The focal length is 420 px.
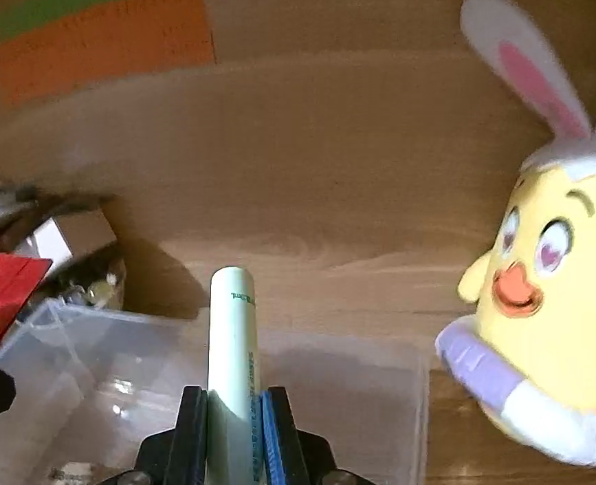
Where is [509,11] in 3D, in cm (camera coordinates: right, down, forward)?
(13.5, -14.4, 21.1)

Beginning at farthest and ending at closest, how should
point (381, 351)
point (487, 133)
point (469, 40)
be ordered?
point (487, 133)
point (469, 40)
point (381, 351)

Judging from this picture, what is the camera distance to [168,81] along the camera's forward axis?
0.290 m

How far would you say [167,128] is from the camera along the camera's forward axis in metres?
0.309

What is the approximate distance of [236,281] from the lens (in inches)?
5.61

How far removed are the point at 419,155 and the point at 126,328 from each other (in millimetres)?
235

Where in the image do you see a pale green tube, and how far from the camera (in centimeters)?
[234,391], 11.4 centimeters

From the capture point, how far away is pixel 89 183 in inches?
13.33

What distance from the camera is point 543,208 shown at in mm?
201

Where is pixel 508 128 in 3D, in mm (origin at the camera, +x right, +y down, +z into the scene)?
(152, -84, 272)

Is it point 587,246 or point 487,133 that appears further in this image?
point 487,133

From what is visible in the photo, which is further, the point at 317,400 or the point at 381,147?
the point at 381,147

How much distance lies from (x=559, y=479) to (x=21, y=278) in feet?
1.084

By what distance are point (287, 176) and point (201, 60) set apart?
10.7 centimetres

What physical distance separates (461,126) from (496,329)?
0.464ft

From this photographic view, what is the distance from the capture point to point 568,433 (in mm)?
157

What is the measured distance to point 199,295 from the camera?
37.8cm

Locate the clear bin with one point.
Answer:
[346, 397]

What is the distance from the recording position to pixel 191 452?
0.083 meters
